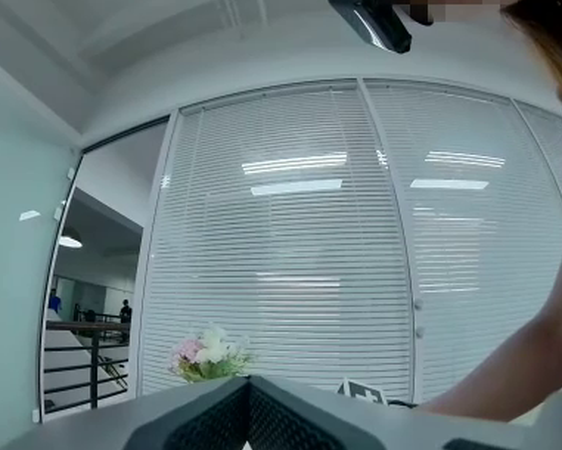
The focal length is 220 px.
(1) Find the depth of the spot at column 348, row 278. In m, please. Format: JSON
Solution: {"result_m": 0.796}
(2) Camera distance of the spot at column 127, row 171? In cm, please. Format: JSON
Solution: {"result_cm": 207.7}
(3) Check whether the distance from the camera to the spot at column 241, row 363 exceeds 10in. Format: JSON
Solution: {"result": true}
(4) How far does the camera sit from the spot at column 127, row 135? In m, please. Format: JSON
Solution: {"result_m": 1.345}
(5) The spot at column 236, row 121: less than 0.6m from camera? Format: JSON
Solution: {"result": false}
